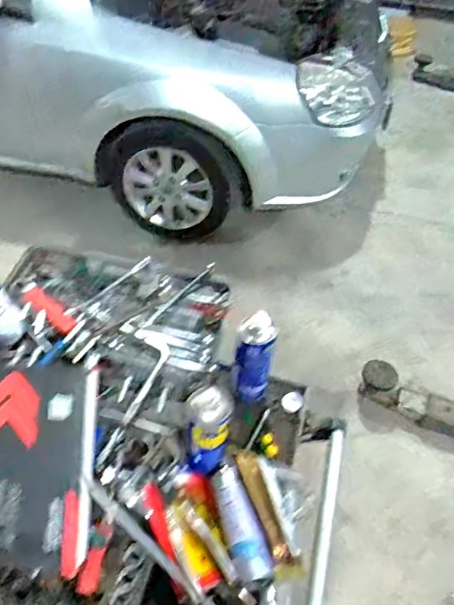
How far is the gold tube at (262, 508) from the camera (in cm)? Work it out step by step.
Edge pixels: (243, 450), (290, 566)
Actual span: about 18.7 cm
Span in the image = sqrt((290 - 243)^2 + (566 - 450)^2) = 125 px
Focal length: about 500 px
Distance = focal length * actual span / span in the image = 500 * 18.7 / 125 = 74.8 cm
